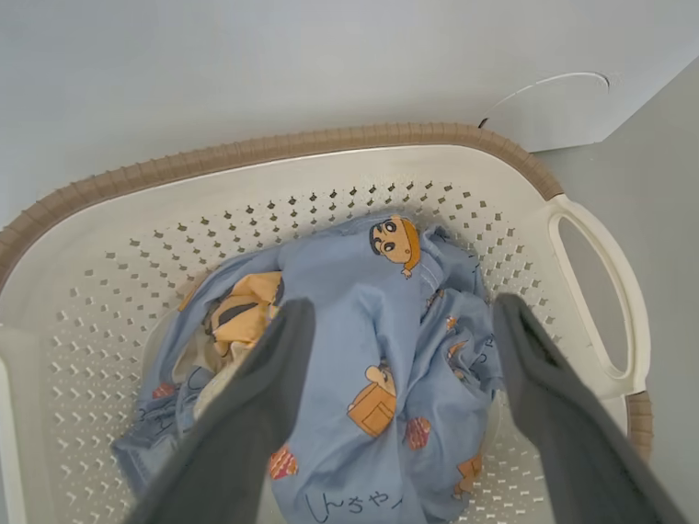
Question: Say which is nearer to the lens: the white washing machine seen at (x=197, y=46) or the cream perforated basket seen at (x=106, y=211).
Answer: The white washing machine

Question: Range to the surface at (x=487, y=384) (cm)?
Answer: 28 cm

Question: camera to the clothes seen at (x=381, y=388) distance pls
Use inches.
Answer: 10 in

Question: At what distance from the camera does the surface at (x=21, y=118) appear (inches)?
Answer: 8 in

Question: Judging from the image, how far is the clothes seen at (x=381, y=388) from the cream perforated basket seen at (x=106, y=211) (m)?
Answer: 0.16 m

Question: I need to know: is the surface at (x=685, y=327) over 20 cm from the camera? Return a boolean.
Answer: True

